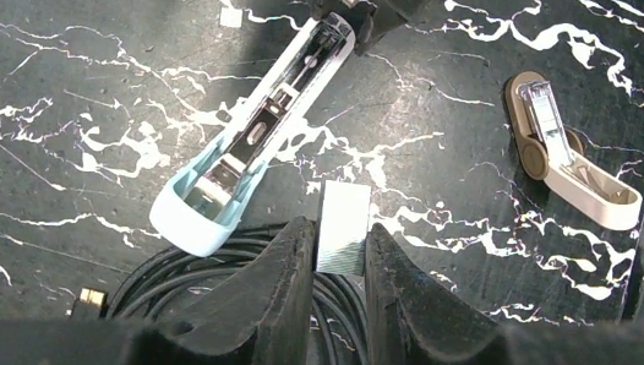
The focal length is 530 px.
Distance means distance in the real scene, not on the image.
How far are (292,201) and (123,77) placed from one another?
0.11 metres

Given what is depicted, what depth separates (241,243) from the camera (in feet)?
0.95

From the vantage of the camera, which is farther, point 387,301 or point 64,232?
point 64,232

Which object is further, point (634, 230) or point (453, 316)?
point (634, 230)

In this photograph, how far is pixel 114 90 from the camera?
0.935 ft

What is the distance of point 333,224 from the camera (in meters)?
0.14

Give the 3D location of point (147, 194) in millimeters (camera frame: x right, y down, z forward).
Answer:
(-93, 6, 289)

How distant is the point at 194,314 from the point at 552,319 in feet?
1.02

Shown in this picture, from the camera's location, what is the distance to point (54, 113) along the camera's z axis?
0.917 feet

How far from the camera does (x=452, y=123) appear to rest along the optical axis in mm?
321

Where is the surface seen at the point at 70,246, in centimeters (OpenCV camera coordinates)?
(-13.1, 3.3, 28.2)

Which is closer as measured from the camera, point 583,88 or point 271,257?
point 271,257

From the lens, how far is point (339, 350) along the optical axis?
12.08 inches

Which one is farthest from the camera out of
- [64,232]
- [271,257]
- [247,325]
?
[64,232]

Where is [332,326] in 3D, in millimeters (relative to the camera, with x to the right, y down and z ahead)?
(6, 82, 306)

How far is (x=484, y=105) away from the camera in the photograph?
1.067 feet

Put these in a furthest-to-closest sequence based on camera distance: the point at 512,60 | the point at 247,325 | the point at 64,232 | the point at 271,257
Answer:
1. the point at 512,60
2. the point at 64,232
3. the point at 271,257
4. the point at 247,325

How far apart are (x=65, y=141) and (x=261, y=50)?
0.11m

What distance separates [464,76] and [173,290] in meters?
0.21

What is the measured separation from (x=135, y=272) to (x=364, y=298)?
0.13m

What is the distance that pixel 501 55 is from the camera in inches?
12.88

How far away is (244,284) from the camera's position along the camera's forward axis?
0.10m

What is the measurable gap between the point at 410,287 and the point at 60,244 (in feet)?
0.79
